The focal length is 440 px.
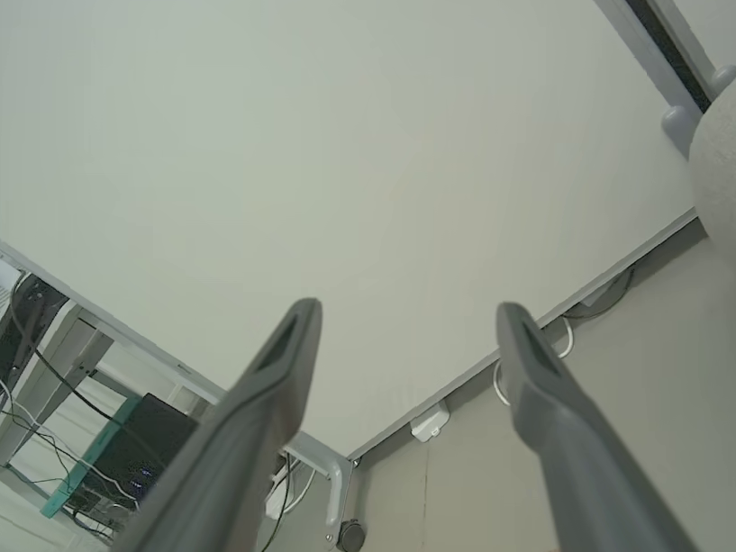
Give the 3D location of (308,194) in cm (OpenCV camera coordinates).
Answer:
(-9.7, -13.2, 73.8)

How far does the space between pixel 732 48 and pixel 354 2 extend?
524 mm

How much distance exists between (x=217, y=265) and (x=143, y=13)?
0.39 m

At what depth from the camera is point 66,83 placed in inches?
27.47

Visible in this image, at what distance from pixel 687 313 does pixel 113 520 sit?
6.483 ft

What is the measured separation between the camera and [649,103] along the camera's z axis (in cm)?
60.6

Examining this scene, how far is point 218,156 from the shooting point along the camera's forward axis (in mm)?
725

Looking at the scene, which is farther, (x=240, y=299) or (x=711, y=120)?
(x=240, y=299)

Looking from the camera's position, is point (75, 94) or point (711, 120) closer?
point (711, 120)

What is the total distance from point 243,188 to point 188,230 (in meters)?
0.13

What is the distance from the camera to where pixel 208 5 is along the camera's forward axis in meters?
0.62

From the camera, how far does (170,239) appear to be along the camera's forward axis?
80.8cm

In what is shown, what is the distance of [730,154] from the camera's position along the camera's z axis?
1.067ft

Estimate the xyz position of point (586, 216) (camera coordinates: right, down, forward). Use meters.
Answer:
(0.358, -0.098, 0.697)

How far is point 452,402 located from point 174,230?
26.37 inches

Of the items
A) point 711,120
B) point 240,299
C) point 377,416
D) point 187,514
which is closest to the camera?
point 187,514

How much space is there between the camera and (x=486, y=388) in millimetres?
927

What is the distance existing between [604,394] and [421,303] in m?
0.34

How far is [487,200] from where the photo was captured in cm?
70.6

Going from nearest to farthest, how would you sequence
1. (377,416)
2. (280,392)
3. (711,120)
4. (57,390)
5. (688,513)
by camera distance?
(280,392) → (711,120) → (688,513) → (377,416) → (57,390)

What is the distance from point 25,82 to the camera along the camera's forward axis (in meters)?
0.70

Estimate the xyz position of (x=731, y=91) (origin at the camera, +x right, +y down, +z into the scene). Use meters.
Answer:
(0.327, -0.169, 0.366)

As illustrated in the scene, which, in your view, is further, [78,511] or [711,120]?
[78,511]
